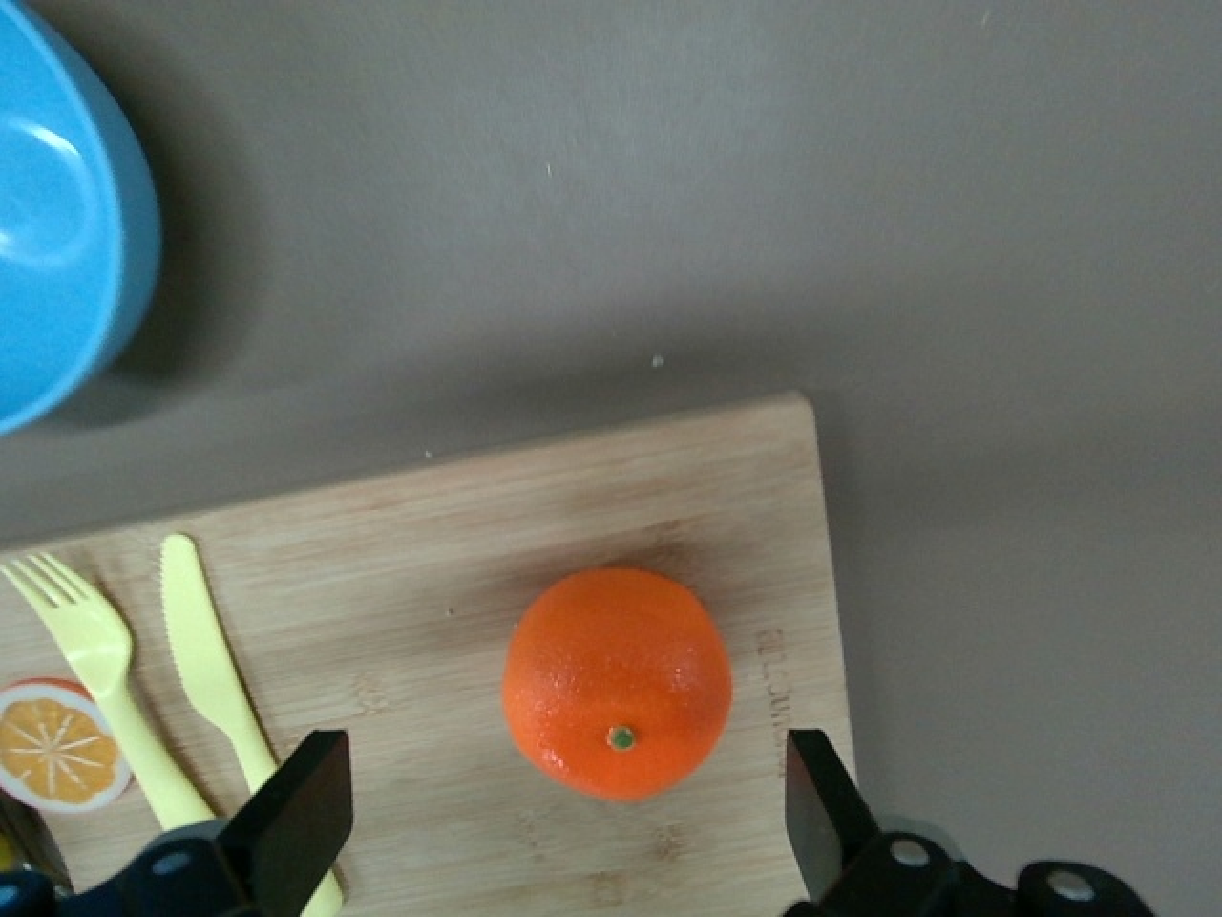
Of the yellow fork at <86, 652> or the orange at <615, 682>, which would a right-moving sweep hit last? the orange
An instruction says 'move ___ from the orange at <615, 682> to reach the yellow fork at <86, 652>' in the camera's view. Which word would make it wrong, right or left? right
